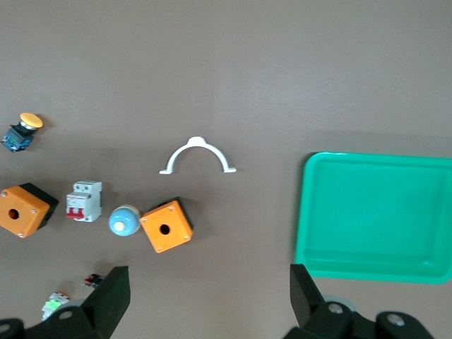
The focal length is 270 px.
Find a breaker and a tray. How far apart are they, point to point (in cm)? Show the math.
Breaker: at (83, 204), depth ~ 51.7 cm
Tray: at (376, 222), depth ~ 57.4 cm
Gap across the image ~ 58.9 cm
Depth gap = 57.4 - 51.7 = 5.7 cm
Total distance = sqrt(gap across the image**2 + depth gap**2) = sqrt(58.9**2 + 5.7**2) = 59.2 cm
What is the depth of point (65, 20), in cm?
52.1
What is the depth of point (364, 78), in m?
0.53
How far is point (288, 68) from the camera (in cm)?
52.5
